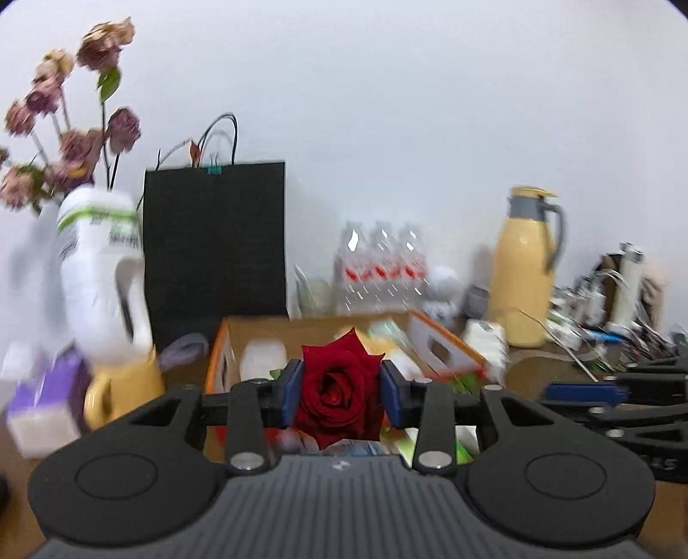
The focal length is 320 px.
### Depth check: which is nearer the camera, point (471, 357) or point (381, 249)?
point (471, 357)

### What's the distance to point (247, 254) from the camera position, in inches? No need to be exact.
approximately 20 inches

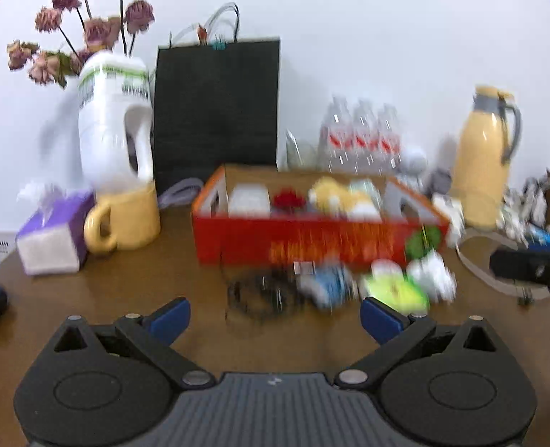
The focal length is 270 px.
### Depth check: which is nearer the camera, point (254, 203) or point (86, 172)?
point (86, 172)

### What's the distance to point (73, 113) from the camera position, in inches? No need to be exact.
approximately 21 inches

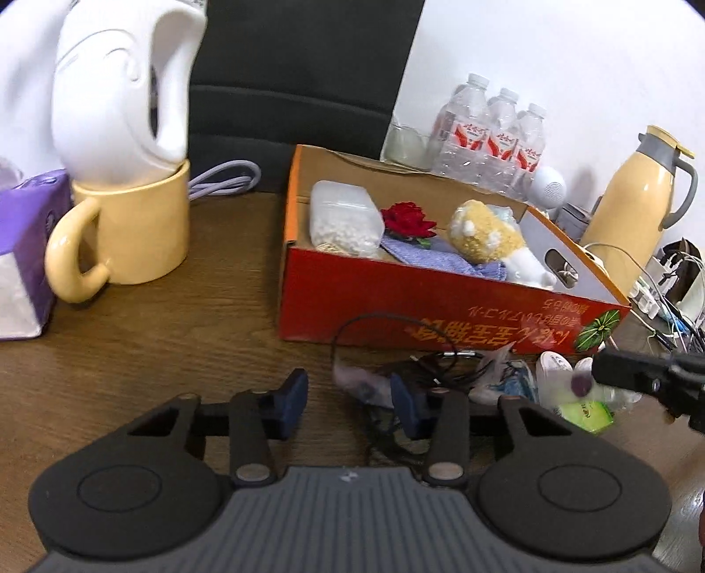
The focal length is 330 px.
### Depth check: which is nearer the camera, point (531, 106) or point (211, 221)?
point (211, 221)

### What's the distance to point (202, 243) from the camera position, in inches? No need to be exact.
approximately 10 inches

